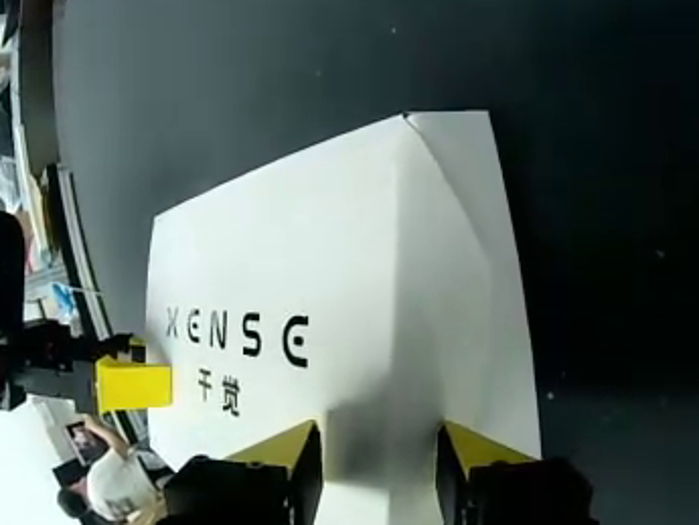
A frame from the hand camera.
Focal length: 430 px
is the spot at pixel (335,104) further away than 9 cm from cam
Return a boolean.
true

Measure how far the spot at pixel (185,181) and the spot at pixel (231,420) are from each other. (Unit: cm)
19.4 cm

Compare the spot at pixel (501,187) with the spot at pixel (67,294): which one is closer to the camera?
the spot at pixel (501,187)

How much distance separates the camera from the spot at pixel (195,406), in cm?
20.7 cm

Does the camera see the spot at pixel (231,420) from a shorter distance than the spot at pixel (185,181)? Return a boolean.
true

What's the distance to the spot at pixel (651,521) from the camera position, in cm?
11.9 cm

